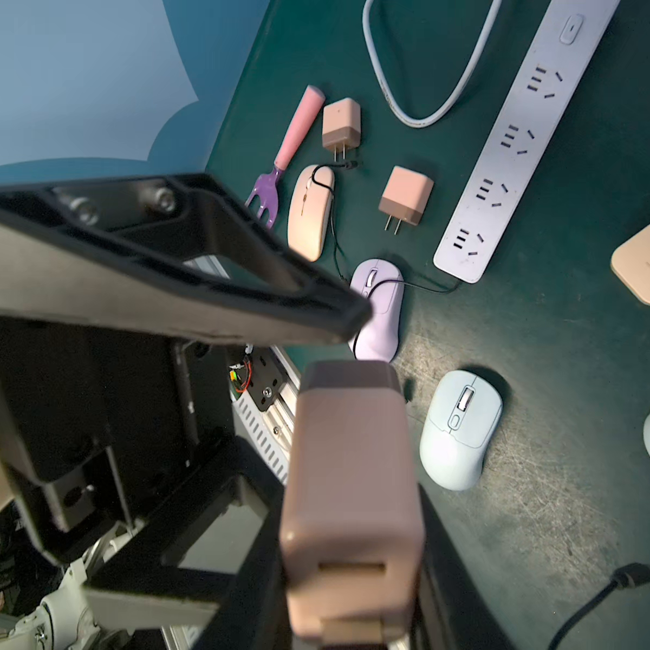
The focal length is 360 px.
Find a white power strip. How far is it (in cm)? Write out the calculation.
Position in the image: (576, 21)
Endpoints: (497, 118), (547, 143)
Size in pixels = √((547 - 497)² + (143 - 118)²) = 56 px
Actual size ≈ 4.3 cm
Distance from the camera = focal length · actual size / size in pixels = 360 · 4.3 / 56 = 27.6 cm
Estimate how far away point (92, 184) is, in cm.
9.4
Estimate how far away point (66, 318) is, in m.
0.08
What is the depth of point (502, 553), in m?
0.33
